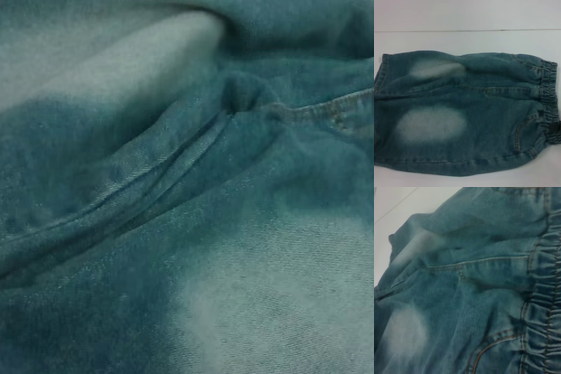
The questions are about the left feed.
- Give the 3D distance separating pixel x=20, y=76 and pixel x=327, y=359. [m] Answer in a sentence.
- I get 0.199 m.
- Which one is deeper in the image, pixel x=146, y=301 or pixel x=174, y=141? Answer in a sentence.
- It's pixel x=174, y=141.
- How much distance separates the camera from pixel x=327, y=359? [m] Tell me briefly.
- Roughly 0.287 m.
